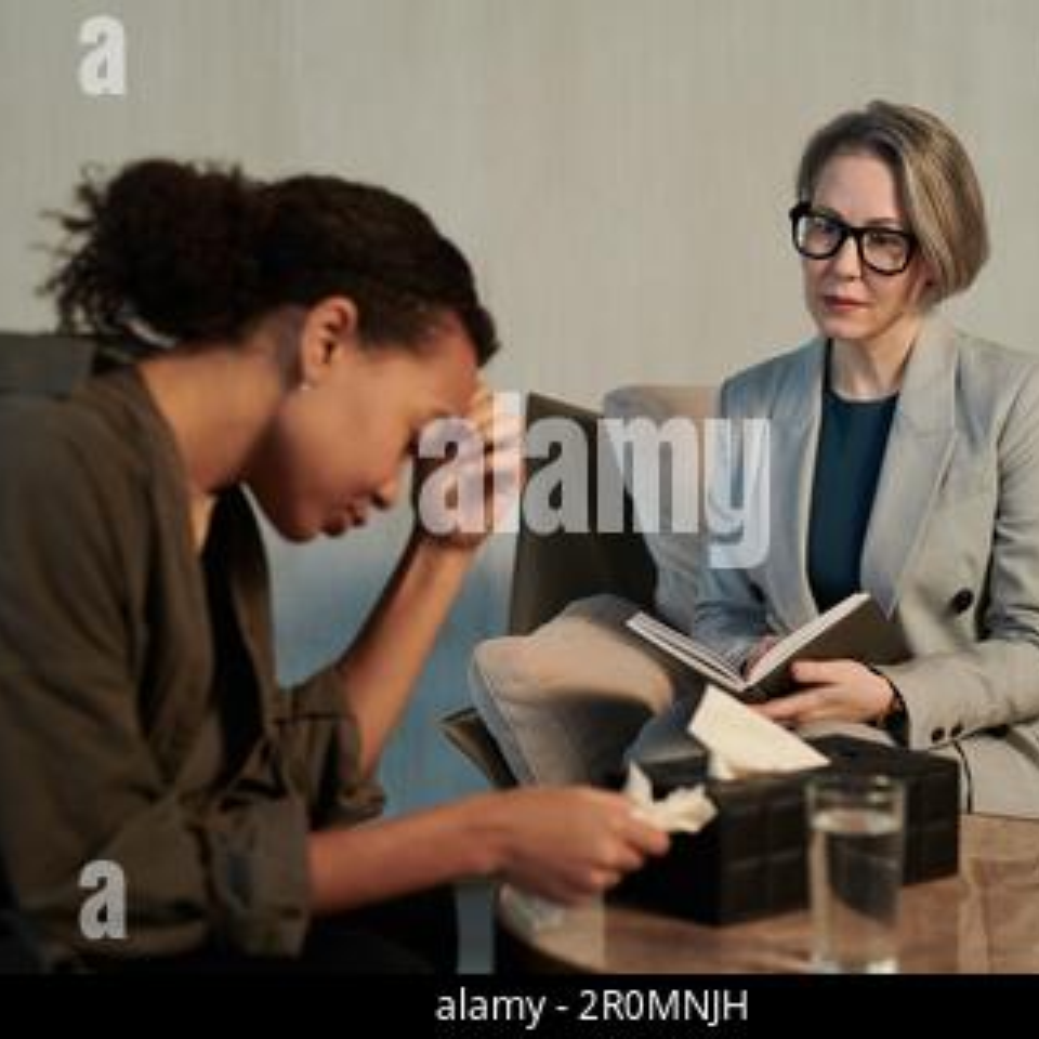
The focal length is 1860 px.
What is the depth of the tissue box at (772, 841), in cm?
151.6
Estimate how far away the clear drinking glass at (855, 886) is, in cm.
139.5
